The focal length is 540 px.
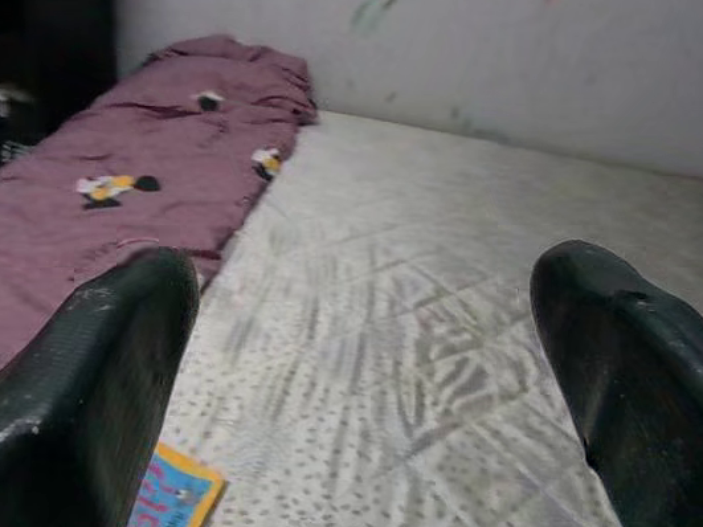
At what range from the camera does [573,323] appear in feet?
0.290

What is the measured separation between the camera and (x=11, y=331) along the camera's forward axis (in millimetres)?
574

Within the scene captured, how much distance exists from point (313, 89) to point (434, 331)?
36.17 inches

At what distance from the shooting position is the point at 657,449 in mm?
69

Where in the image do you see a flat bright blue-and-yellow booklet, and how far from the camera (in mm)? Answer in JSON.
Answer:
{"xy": [168, 511], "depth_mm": 458}

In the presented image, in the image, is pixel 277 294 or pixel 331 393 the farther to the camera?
pixel 277 294

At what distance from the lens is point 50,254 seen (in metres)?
0.711

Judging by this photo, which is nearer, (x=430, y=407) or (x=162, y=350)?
(x=162, y=350)

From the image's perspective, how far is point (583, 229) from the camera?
108.8 centimetres

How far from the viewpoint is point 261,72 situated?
131.5cm

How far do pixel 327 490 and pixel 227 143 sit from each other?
0.770 metres

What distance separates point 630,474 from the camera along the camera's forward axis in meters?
0.075

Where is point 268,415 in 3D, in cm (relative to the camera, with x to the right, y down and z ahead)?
(-8.9, 16.2, 57.4)

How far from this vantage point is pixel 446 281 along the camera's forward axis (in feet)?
2.777

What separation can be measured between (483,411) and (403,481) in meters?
0.147

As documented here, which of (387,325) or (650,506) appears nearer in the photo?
(650,506)

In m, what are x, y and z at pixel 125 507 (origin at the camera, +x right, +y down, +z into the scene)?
(-0.032, 0.034, 0.075)

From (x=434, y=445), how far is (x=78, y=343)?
0.559 metres
